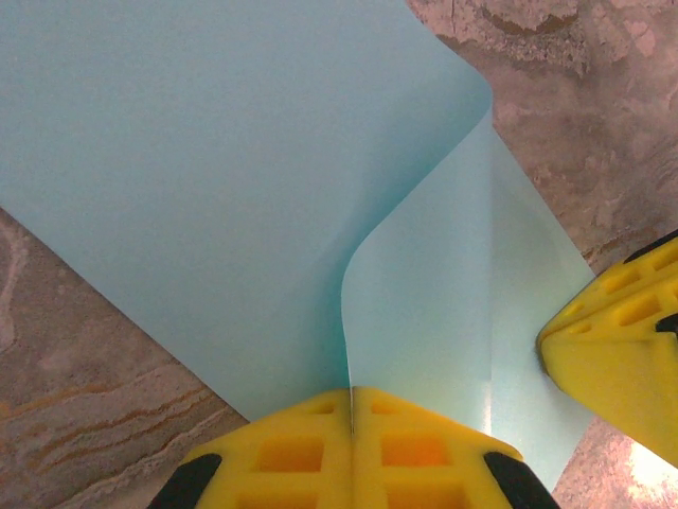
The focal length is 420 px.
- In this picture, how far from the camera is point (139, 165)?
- 0.081 m.
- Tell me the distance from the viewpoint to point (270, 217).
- 0.091 m.
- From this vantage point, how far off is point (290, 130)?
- 0.093 m.
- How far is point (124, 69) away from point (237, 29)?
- 0.025 m.
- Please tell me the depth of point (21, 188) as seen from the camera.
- 0.073 m.
